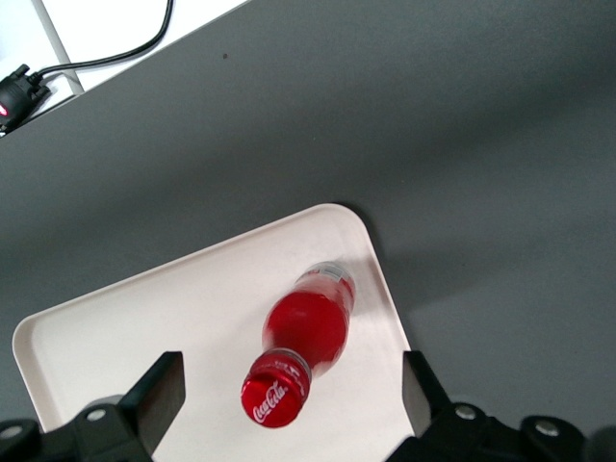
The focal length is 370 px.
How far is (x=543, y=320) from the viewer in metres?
0.304

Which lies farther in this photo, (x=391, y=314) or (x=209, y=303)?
(x=209, y=303)

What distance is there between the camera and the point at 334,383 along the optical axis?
1.084 feet

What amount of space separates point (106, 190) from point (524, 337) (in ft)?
1.300

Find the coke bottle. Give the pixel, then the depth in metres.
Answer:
(308, 341), 0.199 metres

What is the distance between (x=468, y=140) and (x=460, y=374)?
199 mm

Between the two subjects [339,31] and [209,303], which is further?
[209,303]

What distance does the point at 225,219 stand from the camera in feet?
1.101

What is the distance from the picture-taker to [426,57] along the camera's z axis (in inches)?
11.89

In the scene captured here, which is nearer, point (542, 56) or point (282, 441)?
point (542, 56)

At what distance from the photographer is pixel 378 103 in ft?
1.017

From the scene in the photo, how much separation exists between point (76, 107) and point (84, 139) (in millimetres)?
31

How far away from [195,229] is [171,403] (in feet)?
0.743

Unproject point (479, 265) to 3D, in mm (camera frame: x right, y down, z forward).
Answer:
(139, 28, 308)

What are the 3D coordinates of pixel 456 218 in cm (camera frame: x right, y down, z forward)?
(12.0, -1.0, 30.8)

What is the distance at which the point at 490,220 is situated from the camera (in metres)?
0.304

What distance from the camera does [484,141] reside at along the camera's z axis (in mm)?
300

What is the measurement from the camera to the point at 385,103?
0.309 metres
